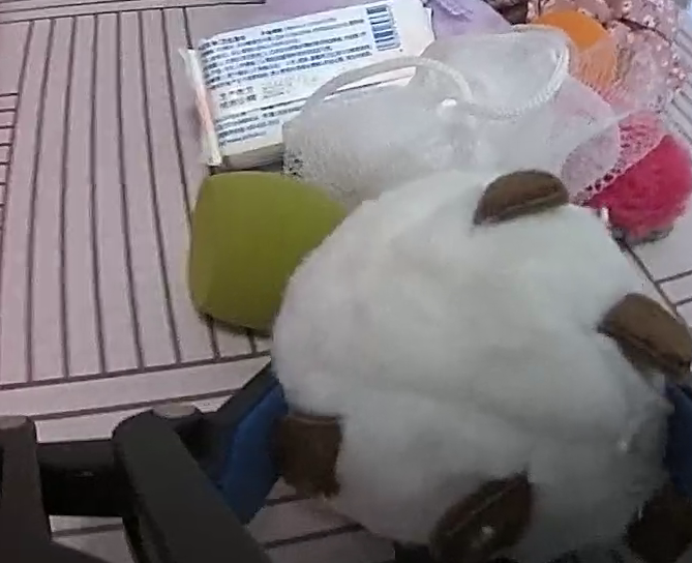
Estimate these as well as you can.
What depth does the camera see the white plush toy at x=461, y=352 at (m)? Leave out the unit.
0.125
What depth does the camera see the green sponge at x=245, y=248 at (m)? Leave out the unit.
0.189
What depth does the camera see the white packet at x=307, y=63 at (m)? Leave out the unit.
0.240
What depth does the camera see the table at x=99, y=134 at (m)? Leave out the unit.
0.263
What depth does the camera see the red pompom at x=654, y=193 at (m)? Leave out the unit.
0.225
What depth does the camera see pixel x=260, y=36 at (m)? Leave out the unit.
0.238
